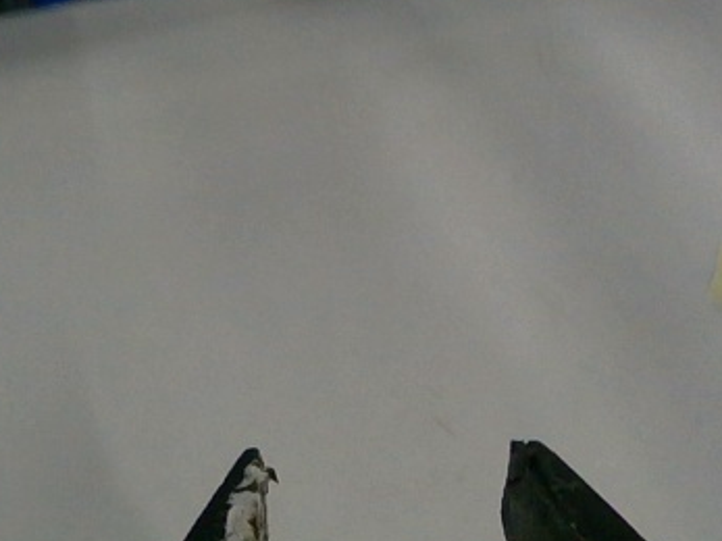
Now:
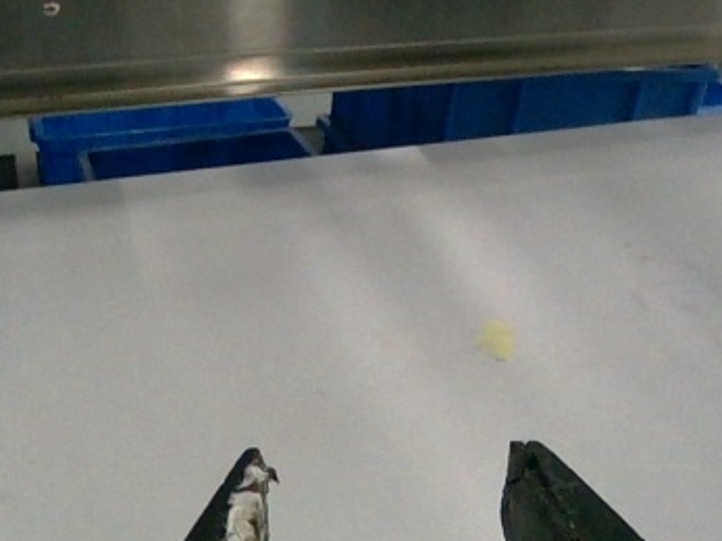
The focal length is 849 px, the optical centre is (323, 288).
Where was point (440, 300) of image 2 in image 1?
[632, 209]
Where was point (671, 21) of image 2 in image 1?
out of view
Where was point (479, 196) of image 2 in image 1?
[671, 3]
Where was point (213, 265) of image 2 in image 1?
[233, 158]
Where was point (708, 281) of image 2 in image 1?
out of view
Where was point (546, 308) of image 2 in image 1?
out of view
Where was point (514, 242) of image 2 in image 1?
out of view
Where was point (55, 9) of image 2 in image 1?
out of view
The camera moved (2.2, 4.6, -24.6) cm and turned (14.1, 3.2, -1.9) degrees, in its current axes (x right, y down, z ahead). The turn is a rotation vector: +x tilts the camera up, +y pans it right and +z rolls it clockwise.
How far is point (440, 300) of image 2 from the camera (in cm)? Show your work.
Same point in image 1: (632, 209)
Lens distortion: small
With the camera's turn undone = (632, 209) rotated by (-14.1, -3.2, 1.9) degrees = (581, 428)
Disparity in x = 581 − 440 = 141 px
Pixels from centre = 581 − 323 = 258 px
Depth = (focal length × move right − pixels from centre × move ahead) ÷ disparity = (849 × 2.2 − 258 × (-24.6)) ÷ 141 = (1867.8 − (-6346.8)) ÷ 141 = 8214.6 ÷ 141 = 58.3 cm
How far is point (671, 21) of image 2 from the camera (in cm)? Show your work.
Same point in image 1: out of view, so can't triangulate
Depth by eye ≈ 70.1 cm
